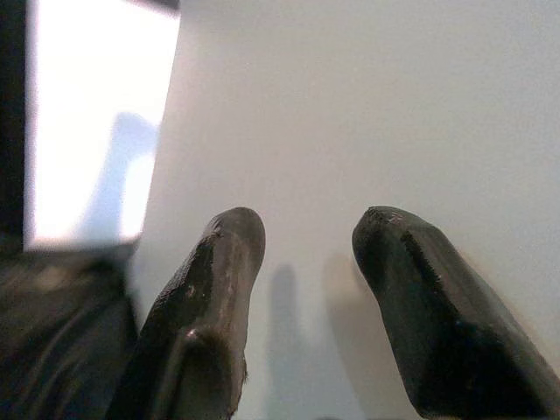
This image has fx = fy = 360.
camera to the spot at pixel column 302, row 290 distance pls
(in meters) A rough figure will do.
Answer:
0.14
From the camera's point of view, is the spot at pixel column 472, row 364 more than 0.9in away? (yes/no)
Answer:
Yes.
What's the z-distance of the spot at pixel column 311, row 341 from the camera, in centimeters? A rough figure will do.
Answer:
13
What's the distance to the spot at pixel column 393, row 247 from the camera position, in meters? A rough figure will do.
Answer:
0.08
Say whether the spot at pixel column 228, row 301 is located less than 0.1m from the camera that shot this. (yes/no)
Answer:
Yes.
